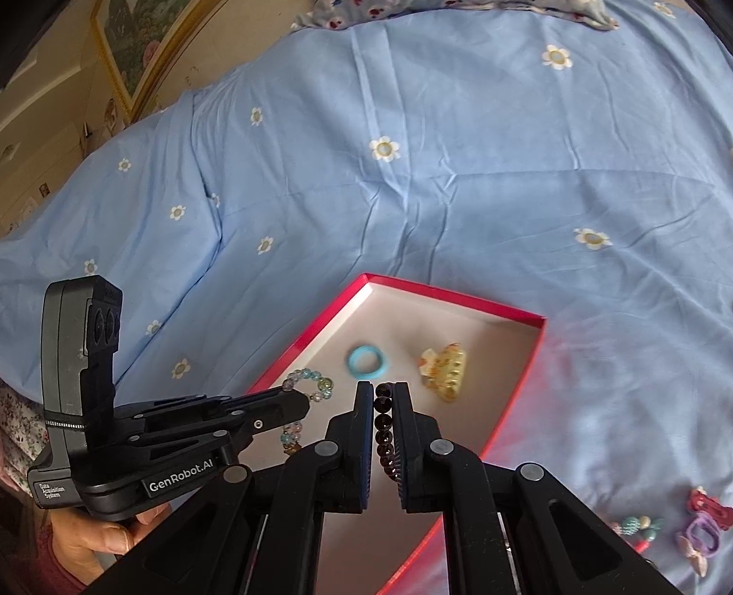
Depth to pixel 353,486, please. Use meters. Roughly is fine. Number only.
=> 0.07
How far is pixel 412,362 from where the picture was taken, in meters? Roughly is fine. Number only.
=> 0.26
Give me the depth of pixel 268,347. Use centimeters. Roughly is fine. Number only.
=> 34
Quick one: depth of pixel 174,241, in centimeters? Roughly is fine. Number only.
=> 67
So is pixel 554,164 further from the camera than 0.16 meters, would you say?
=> Yes.
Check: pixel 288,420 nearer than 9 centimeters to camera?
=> No.
